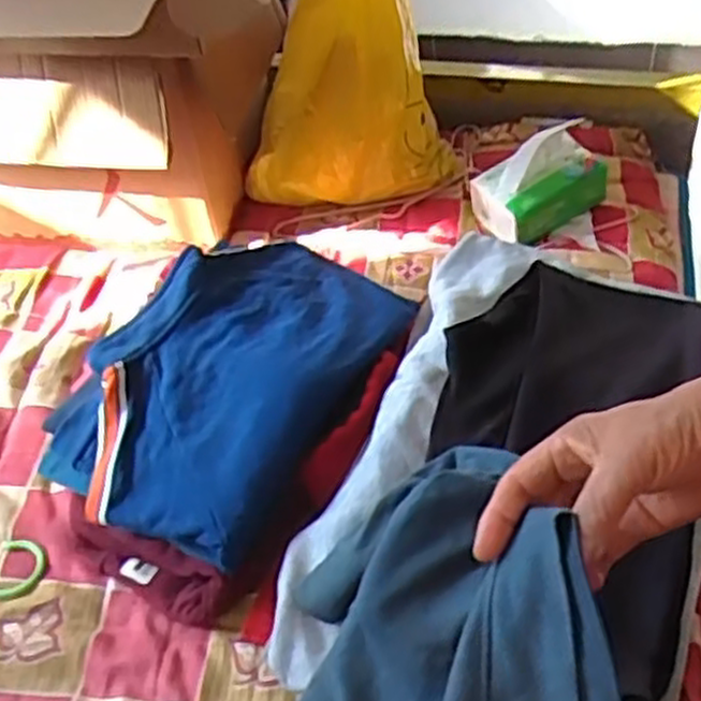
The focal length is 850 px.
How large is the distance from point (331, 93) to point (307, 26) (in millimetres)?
79

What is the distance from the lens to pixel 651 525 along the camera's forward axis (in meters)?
0.441

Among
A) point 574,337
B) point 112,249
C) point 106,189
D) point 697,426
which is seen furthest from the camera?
point 112,249

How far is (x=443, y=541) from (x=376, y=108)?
1.993ft

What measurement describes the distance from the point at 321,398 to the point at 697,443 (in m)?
0.424

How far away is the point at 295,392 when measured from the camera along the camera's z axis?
757mm

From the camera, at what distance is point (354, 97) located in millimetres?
1030

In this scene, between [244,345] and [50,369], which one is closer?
[244,345]

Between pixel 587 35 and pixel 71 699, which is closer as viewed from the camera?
pixel 71 699

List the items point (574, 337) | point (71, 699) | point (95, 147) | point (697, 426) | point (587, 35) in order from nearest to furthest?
1. point (697, 426)
2. point (71, 699)
3. point (574, 337)
4. point (95, 147)
5. point (587, 35)

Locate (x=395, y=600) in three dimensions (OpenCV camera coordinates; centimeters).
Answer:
(3.2, 17.8, 60.3)

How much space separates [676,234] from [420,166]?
0.339 meters

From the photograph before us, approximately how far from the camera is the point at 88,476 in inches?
30.81

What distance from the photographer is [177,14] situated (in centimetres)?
73.7

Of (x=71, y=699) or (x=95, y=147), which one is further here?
(x=95, y=147)

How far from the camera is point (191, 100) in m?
0.866

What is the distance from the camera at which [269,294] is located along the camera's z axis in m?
0.856

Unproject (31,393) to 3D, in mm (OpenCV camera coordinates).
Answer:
(-344, 47, 939)

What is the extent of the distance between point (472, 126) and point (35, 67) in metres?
0.581

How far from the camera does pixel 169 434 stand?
2.458 feet

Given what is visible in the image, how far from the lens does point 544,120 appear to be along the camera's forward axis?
115.7 centimetres

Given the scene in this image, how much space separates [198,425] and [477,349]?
0.264m

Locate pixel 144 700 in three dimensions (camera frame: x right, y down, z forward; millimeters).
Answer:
(-167, 284, 697)
